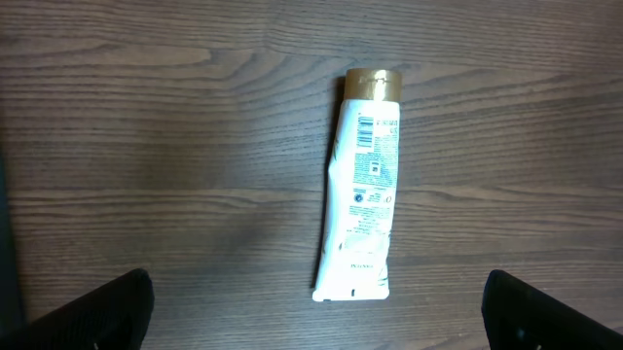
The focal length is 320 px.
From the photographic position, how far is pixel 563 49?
32.7 cm

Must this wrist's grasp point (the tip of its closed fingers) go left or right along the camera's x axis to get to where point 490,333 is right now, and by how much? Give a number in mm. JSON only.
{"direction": "right", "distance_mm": 51}

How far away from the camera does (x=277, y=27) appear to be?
0.278 metres

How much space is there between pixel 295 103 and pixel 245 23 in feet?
0.264

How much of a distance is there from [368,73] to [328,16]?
7.5cm

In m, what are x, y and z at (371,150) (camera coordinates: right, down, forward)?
(0.049, -0.022, 0.262)

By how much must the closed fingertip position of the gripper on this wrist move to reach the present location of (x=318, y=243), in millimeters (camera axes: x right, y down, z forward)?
(7, 30, 205)

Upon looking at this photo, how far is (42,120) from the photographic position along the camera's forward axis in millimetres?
255

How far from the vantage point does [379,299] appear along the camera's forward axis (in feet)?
1.034

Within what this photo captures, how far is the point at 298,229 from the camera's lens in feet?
0.972

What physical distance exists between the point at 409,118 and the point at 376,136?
0.215ft

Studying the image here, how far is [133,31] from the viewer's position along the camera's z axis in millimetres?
260

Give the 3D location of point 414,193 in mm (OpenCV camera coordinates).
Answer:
(100, 17, 312)

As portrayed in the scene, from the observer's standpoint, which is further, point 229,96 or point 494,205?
point 494,205

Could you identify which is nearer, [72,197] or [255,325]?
[72,197]

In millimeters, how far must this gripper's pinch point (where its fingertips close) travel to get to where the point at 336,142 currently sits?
194

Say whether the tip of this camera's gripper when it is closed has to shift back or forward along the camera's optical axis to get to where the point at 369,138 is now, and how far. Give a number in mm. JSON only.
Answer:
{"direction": "forward", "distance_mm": 165}

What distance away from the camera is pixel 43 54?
251 mm

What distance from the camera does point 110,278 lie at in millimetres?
274

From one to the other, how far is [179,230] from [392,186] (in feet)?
0.627

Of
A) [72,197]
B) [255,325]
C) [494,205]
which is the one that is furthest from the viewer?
[494,205]

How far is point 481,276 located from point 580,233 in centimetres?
12.9

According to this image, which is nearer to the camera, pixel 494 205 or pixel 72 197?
pixel 72 197

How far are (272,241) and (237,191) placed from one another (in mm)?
57

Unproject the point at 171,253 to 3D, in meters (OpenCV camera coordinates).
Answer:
(-0.125, 0.068, 0.280)

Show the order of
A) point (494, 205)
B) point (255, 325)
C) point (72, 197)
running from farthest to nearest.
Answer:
point (494, 205), point (255, 325), point (72, 197)

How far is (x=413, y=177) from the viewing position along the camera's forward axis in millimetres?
311
